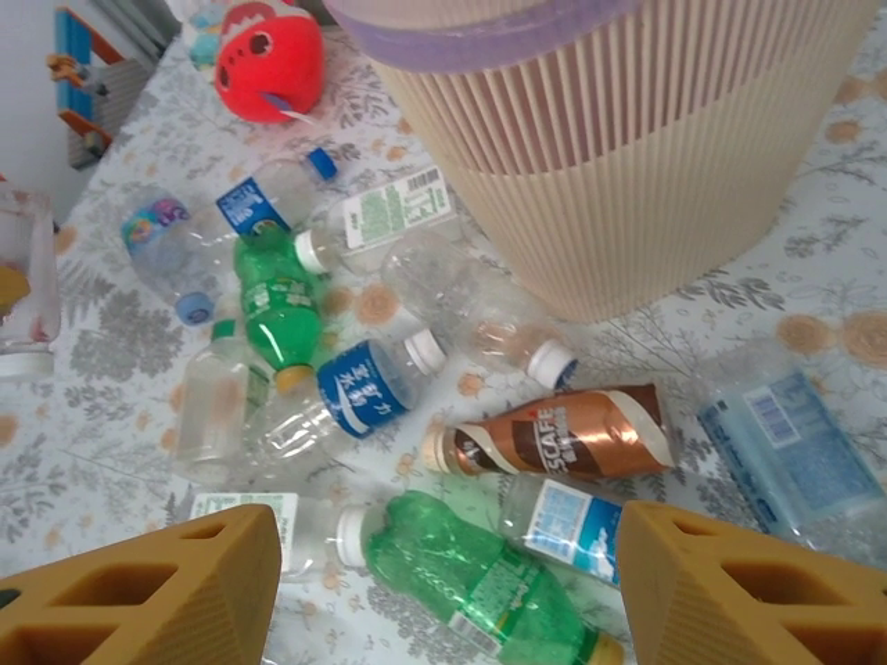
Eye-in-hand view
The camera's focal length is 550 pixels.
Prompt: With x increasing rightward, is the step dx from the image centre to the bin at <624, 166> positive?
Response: yes

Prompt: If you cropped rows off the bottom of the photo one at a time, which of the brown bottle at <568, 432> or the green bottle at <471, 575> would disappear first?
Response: the green bottle

